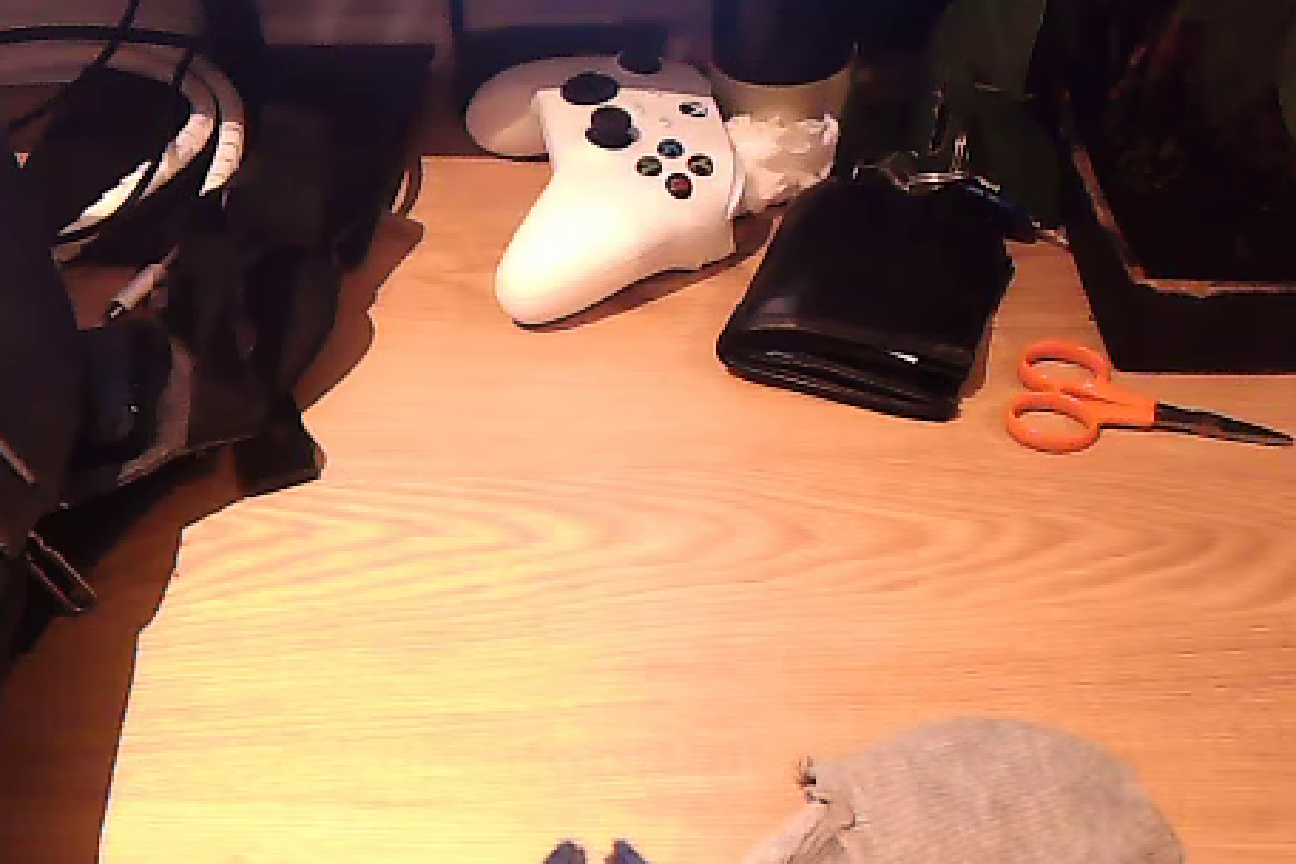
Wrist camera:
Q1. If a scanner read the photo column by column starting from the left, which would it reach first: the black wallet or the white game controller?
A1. The white game controller.

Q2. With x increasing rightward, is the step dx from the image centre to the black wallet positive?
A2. Yes.

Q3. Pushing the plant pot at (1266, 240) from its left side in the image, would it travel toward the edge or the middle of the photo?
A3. The edge.

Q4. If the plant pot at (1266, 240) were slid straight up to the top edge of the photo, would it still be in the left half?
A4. No.

